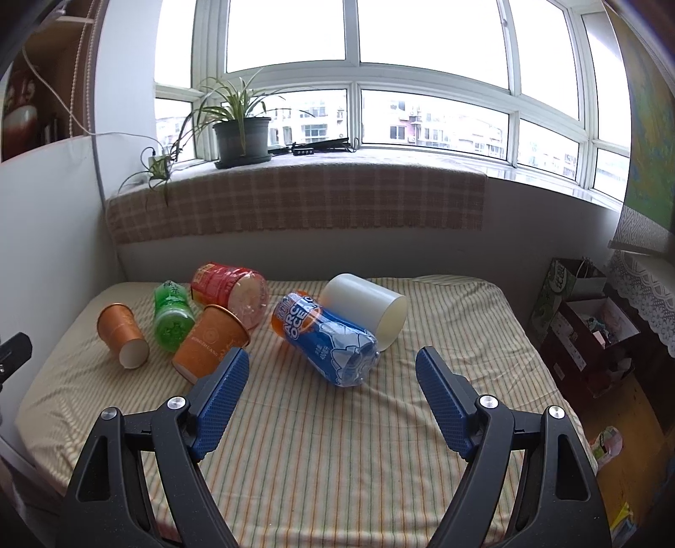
Give the 3D distance separating the surface at (521, 266) and the surface at (442, 234). Report lengths in metres. About 0.270 m
Need the camera-distance difference: the surface at (521, 266) minus the surface at (355, 302). Report lengths in metres. About 0.259 m
the camera and the blue cup near (325, 337) more than 0.42 m apart? (Y/N) N
Let me check the distance from the surface at (292, 413) to the blue cup near (325, 337). Report lengths in metres. About 0.087 m
